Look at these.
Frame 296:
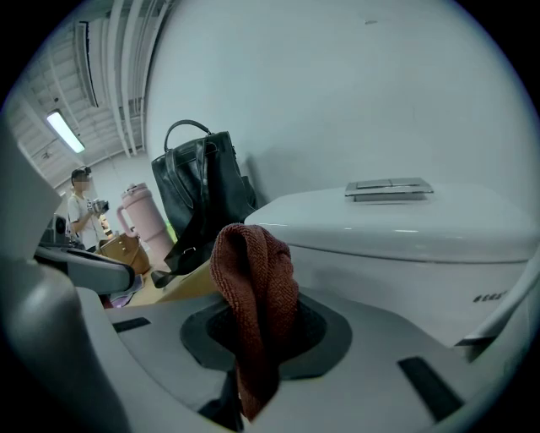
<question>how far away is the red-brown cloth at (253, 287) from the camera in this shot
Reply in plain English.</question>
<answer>The red-brown cloth at (253, 287) sits about 7.6 centimetres away.</answer>
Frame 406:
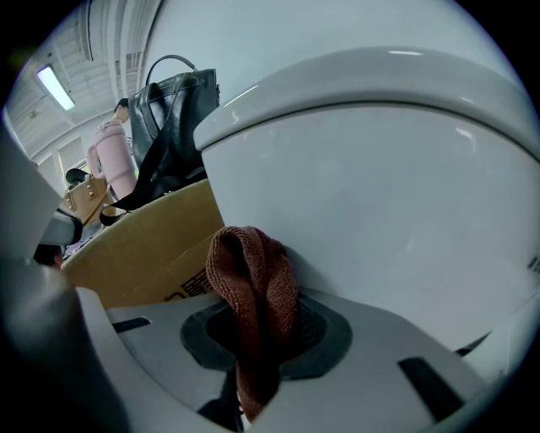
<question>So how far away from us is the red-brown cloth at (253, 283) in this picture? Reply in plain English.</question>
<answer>Depth: 7.4 centimetres.</answer>
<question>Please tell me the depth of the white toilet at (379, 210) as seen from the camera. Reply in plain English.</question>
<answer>I'd say 4.4 centimetres.</answer>
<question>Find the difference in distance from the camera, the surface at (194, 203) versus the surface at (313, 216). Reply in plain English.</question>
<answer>It's 16.9 centimetres farther away.</answer>
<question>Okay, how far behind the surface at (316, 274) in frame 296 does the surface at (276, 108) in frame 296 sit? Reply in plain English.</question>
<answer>The surface at (276, 108) in frame 296 sits 13.3 centimetres further back.</answer>
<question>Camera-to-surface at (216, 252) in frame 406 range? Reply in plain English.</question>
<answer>Maybe 7.9 centimetres.</answer>
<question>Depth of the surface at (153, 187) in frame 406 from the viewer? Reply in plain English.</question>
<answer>Depth: 18.0 centimetres.</answer>
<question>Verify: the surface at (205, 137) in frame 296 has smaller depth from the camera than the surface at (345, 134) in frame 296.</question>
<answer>No.</answer>
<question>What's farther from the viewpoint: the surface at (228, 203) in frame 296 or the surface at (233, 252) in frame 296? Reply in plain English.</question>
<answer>The surface at (228, 203) in frame 296 is further.</answer>
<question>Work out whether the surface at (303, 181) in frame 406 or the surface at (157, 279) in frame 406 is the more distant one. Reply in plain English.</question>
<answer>The surface at (157, 279) in frame 406 sits farther back.</answer>
